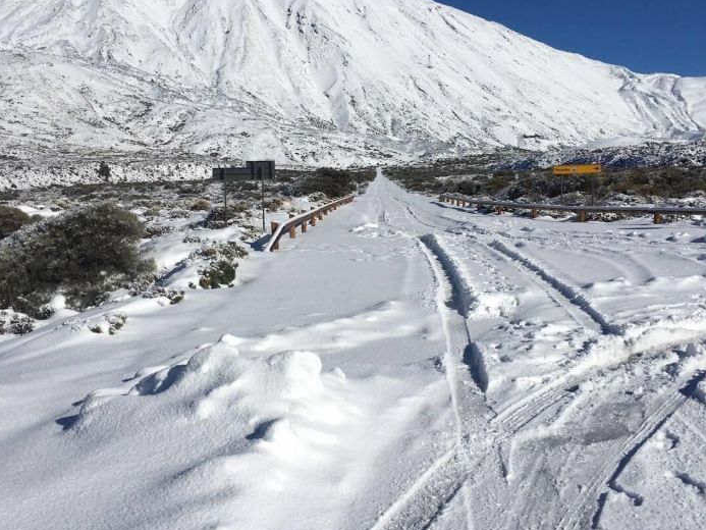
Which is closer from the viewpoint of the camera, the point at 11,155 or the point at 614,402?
the point at 614,402

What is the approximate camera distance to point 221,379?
437 cm

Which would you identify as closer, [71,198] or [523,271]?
[523,271]

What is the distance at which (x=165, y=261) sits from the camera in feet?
41.2

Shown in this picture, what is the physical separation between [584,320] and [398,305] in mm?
2421

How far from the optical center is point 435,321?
719 centimetres

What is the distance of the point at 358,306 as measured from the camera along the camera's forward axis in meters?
8.26

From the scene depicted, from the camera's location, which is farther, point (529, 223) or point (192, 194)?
point (192, 194)

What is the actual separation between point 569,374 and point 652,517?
209 centimetres

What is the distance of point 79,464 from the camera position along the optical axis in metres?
3.57

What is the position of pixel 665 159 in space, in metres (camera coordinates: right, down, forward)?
(26.57, -9.00, 51.69)

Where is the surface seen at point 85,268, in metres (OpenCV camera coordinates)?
(-4.73, 0.06, 10.57)

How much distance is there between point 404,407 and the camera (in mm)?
4560

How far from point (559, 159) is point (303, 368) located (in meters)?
71.1

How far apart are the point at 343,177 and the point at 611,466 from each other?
4654cm

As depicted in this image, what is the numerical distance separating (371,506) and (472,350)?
9.42 feet

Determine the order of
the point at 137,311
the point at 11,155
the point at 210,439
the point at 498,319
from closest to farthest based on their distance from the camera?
the point at 210,439
the point at 498,319
the point at 137,311
the point at 11,155

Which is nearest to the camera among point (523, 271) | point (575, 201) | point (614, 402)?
point (614, 402)

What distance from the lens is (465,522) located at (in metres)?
3.07

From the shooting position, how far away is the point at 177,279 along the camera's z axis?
10.4 meters

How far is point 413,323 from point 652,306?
8.94ft

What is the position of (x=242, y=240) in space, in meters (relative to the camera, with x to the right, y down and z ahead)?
(-3.09, -0.71, 16.84)

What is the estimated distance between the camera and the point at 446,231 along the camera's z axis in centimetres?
1837
